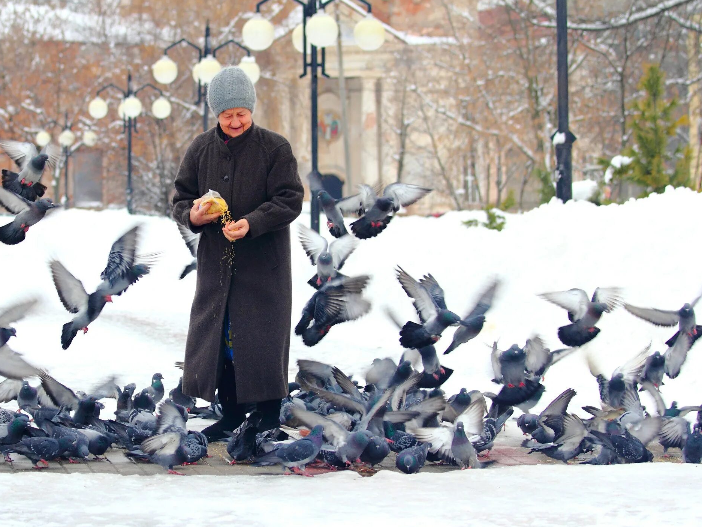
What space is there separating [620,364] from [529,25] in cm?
4151

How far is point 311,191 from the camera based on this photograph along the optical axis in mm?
14227

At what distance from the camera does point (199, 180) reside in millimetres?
9844

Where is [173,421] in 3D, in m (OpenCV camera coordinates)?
(-0.88, 0.78, 9.48)

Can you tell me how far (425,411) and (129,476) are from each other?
2217mm

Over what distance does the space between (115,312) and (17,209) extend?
30.9 ft

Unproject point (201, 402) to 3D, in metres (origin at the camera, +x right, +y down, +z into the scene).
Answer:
(-1.01, 0.94, 12.88)

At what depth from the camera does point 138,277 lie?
11148 mm

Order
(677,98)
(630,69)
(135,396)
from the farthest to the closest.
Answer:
(630,69)
(677,98)
(135,396)

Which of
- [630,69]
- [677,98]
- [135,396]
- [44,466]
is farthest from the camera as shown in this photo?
[630,69]

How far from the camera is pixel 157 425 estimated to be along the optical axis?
9452 millimetres

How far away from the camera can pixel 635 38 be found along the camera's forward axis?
5664cm

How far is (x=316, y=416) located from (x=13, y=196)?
382 centimetres

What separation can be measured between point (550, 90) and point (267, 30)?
35400 mm

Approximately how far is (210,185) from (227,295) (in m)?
0.64

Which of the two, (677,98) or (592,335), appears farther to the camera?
(677,98)

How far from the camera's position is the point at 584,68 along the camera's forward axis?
249 ft

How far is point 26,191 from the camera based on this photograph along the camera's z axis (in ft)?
41.8

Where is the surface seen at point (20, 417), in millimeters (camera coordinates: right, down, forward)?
(-1604, 748, 9280)

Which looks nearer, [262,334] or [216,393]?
[262,334]

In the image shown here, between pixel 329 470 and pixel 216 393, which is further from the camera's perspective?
pixel 216 393

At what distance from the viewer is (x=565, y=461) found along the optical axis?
984 cm

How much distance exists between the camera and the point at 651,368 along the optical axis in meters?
11.4
